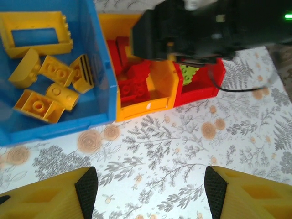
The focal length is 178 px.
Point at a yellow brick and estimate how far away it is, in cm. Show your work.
Position in the image: (57, 68)
Opposite edges: (43, 63), (72, 79)
Size in the image = sqrt((72 - 43)**2 + (79 - 63)**2) = 33 px
Real size ~ 5.3 cm
Distance from the camera = focal length * real size / size in the image = 178 * 5.3 / 33 = 28.6 cm
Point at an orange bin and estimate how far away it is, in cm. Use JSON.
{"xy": [146, 108], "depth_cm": 32.5}
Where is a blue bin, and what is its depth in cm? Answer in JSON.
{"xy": [55, 123], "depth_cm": 27.0}
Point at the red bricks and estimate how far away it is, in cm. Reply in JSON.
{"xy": [132, 84], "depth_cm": 32.0}
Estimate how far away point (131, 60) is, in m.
0.372
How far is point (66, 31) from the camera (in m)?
0.317
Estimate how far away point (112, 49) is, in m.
0.336
